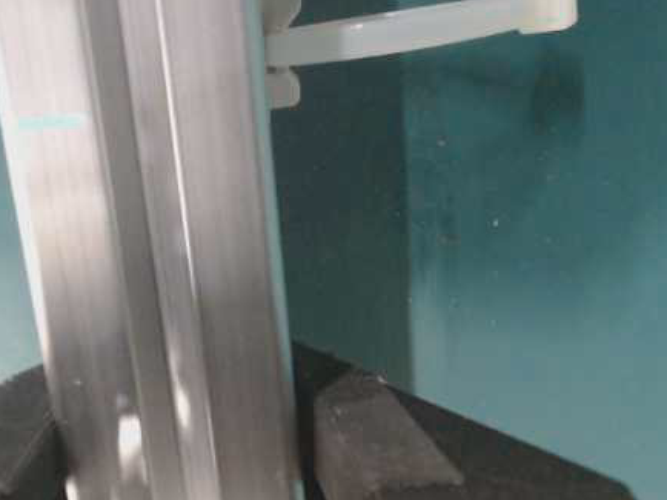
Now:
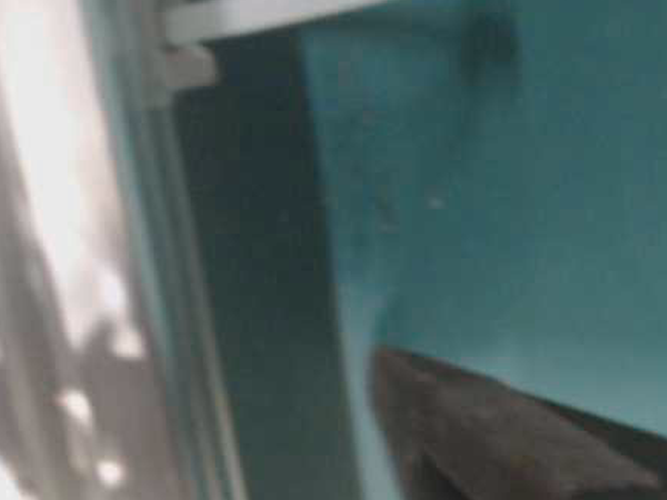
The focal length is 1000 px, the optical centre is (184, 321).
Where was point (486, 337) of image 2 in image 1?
[528, 346]
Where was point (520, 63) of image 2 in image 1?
[583, 108]
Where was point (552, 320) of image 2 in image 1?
[588, 335]
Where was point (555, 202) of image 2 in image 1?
[601, 231]
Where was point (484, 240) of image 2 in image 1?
[536, 260]
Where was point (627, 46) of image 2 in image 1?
out of view
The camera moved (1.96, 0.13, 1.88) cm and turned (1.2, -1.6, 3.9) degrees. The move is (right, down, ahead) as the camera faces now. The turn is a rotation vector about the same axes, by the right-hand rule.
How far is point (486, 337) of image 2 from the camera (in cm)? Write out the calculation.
Same point in image 1: (528, 346)
Lens distortion: small
Without the rotation = (528, 346) rotated by (-1.2, 1.6, -3.9) degrees = (561, 343)
Shift in x = 561 - 486 = 75 px
Pixels from centre = 561 - 184 = 377 px
Depth = (focal length · move right - pixels from centre · move ahead) / shift = (1000 · 1.96 - 377 · 1.88) / 75 = (1960 - 708.76) / 75 = 1251.24 / 75 = 16.7 cm
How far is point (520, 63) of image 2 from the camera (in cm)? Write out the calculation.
Same point in image 1: (583, 108)
Lens distortion: small
Without the rotation = (583, 108) rotated by (-1.2, 1.6, -3.9) degrees = (599, 100)
Shift in x = 599 - 520 = 79 px
Pixels from centre = 599 - 184 = 415 px
Depth = (focal length · move right - pixels from centre · move ahead) / shift = (1000 · 1.96 - 415 · 1.88) / 79 = (1960 - 780.2) / 79 = 1179.8 / 79 = 14.9 cm
